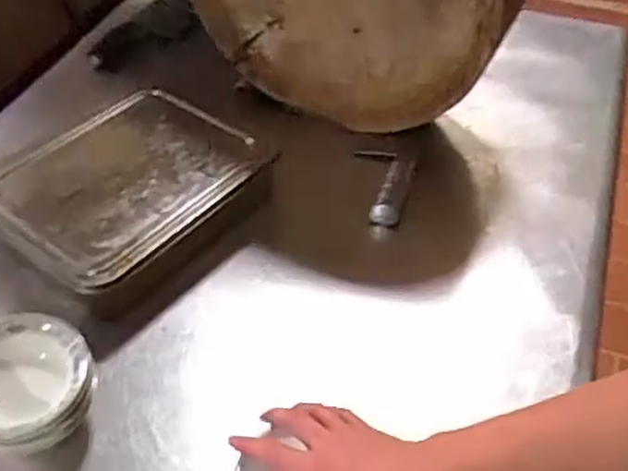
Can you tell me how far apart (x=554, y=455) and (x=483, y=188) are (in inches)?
17.04

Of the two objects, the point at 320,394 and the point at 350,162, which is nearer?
the point at 320,394

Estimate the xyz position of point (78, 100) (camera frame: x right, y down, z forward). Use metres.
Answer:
(-0.346, -0.198, 1.085)

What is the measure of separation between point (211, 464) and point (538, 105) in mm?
654

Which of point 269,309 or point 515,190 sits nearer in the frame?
point 269,309

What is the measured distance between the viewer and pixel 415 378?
0.79 m

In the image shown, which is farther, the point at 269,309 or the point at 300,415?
the point at 269,309

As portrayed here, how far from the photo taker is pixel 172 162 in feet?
2.68

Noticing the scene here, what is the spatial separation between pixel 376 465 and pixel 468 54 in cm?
47.5

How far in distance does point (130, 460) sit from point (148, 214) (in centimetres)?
25.6

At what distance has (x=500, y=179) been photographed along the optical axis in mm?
872

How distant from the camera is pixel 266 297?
781 mm

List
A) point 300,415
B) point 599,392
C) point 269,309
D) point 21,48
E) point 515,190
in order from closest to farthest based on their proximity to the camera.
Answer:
point 599,392 < point 300,415 < point 269,309 < point 515,190 < point 21,48

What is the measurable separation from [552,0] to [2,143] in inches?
82.56

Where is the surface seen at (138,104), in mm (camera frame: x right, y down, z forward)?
(-210, -156, 882)

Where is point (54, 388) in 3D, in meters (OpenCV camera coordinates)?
(-0.230, 0.135, 0.654)

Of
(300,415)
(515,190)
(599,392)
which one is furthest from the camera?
(515,190)

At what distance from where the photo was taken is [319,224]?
3.013 feet

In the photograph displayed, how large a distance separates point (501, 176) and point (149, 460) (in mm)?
511

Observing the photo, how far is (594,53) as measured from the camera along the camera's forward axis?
1052 millimetres

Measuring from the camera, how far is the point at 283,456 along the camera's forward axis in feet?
1.86

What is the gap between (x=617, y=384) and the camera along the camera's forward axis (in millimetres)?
463

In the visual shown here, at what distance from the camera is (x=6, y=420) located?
0.60 meters
